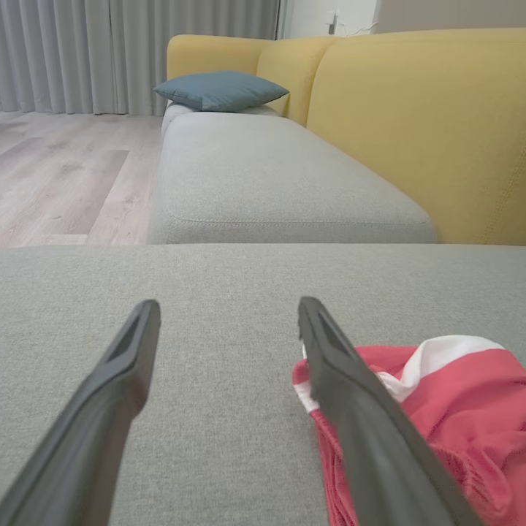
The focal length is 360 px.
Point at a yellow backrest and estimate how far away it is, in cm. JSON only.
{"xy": [511, 121], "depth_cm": 58.1}
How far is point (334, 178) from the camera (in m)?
0.77
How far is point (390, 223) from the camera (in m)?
0.67
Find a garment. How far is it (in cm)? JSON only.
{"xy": [481, 413], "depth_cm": 20.3}
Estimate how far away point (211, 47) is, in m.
2.48
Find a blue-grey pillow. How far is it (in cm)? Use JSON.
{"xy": [218, 90], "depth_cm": 157.3}
